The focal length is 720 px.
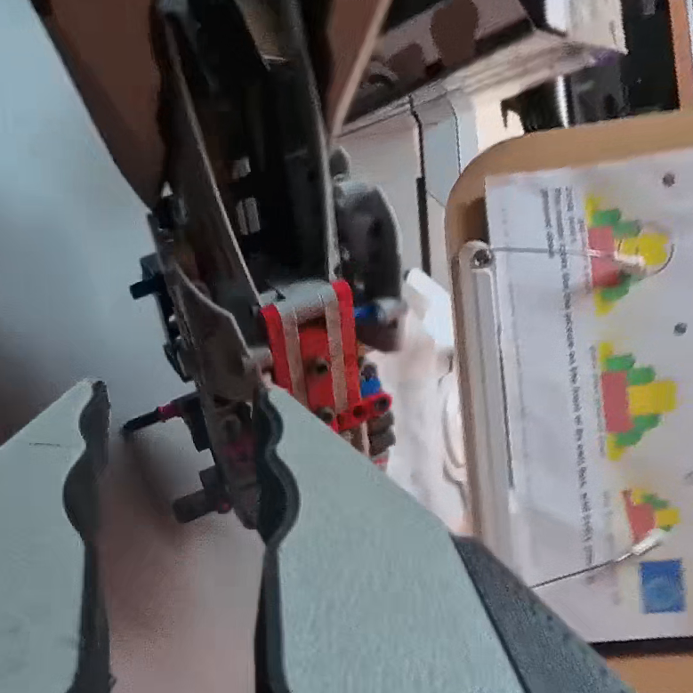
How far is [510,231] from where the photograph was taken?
1.570ft

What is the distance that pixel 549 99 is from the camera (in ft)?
2.96

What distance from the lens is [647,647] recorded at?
0.45 metres

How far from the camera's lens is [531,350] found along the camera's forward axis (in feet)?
1.54

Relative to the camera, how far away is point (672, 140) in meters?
0.50

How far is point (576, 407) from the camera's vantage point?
1.535 feet

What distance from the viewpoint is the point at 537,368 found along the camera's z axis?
1.534ft

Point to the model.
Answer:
[253, 269]

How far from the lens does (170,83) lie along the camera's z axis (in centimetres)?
17.2
